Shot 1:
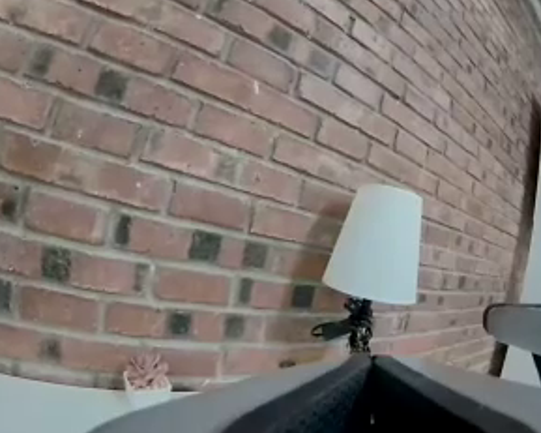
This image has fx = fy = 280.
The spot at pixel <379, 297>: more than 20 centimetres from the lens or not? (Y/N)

Y

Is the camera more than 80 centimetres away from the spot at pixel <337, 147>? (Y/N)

N

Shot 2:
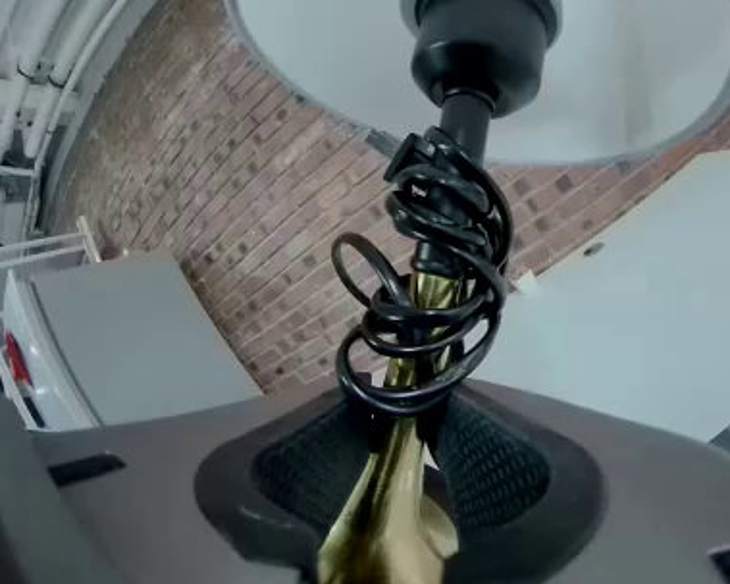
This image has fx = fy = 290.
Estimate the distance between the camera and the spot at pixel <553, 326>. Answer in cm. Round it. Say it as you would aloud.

Fifty-one centimetres

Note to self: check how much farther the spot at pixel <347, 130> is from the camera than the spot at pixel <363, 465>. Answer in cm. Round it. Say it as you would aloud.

Sixty-three centimetres

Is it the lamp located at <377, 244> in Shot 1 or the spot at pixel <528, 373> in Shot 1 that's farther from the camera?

The spot at pixel <528, 373> in Shot 1

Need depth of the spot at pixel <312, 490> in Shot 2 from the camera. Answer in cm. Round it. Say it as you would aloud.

Eight centimetres

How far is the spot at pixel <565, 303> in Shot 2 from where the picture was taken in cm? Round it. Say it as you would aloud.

Fifty-four centimetres

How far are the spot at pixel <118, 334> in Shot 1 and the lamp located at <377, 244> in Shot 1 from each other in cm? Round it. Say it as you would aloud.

Thirty-nine centimetres

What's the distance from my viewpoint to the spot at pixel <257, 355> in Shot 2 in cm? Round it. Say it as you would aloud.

One hundred ten centimetres

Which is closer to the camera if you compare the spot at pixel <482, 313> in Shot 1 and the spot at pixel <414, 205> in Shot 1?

The spot at pixel <414, 205> in Shot 1

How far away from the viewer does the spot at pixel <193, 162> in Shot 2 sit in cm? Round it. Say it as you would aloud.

Ninety-three centimetres

